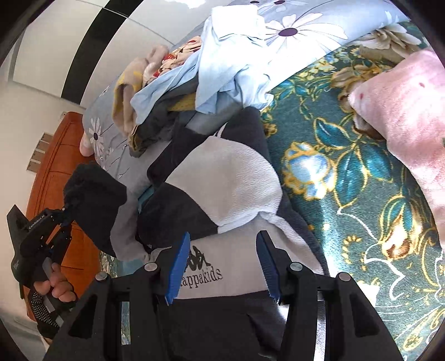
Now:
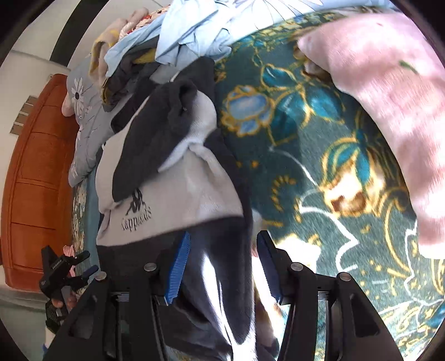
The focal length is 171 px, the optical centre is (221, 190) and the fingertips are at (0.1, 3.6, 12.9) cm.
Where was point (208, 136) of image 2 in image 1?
[279, 204]
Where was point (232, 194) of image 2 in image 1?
[311, 258]
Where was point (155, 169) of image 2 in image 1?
[214, 229]
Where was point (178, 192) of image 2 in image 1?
[252, 257]
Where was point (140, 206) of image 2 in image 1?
[203, 266]
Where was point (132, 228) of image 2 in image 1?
[193, 285]
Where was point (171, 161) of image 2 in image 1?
[235, 223]
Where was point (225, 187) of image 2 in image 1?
[304, 252]
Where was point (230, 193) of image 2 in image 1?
[309, 257]
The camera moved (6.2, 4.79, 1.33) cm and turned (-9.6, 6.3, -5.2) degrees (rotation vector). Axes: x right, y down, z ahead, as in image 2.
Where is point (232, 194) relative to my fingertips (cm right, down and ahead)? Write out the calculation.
In image 1: (311, 258)
Lens distortion: too large to triangulate
Depth by eye: about 15.8 cm
Right of the camera = (x - centre x) * depth / focal length = (232 - 221) * 15.8 / 171 = 1.0 cm
Down from the camera = (y - centre y) * depth / focal length = (194 - 190) * 15.8 / 171 = 0.4 cm
Offset = (right, down, depth) - fingertips = (1.0, 0.4, 15.8) - (0.1, 3.6, 12.9) = (0.9, -3.2, 2.9) cm
If I closed now, would that point be between the fingertips? no
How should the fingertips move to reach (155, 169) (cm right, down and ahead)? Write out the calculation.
In image 1: (214, 229)
Lens distortion: too large to triangulate
Depth by eye: about 21.8 cm
Right of the camera: about -9.0 cm
Down from the camera: about -2.9 cm
Offset = (right, down, depth) - fingertips = (-9.0, -2.9, 21.8) - (0.1, 3.6, 12.9) = (-9.1, -6.5, 8.9) cm
If I closed now, would that point be between the fingertips? no
